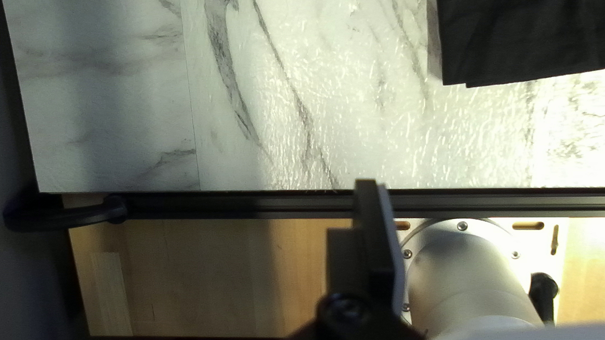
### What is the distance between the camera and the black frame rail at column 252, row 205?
roughly 511 millimeters

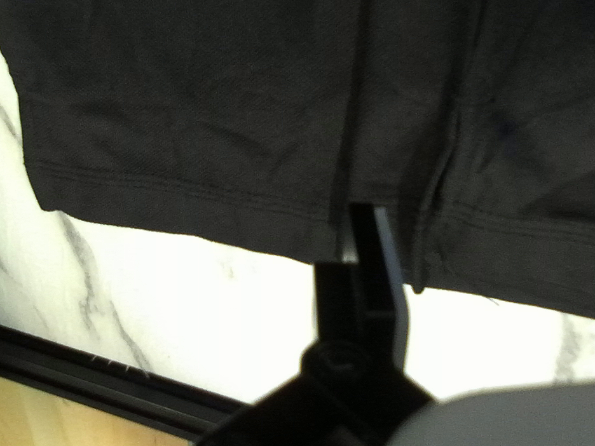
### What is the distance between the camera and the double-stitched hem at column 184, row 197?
roughly 241 millimeters

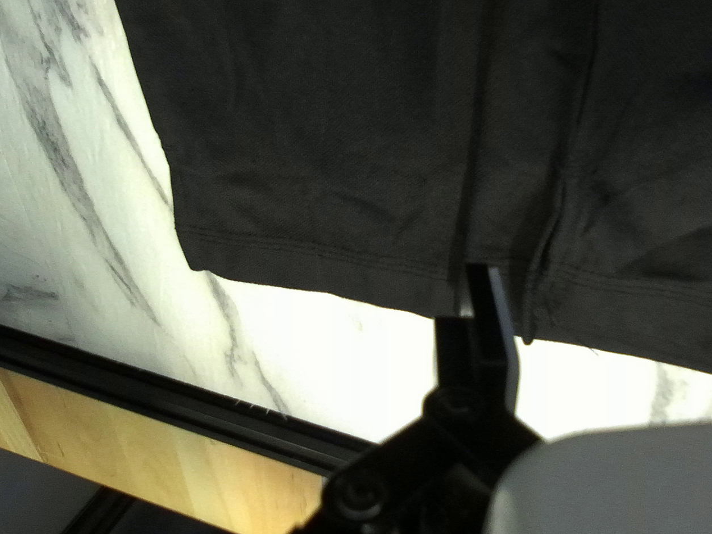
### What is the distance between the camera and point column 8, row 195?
roughly 299 millimeters

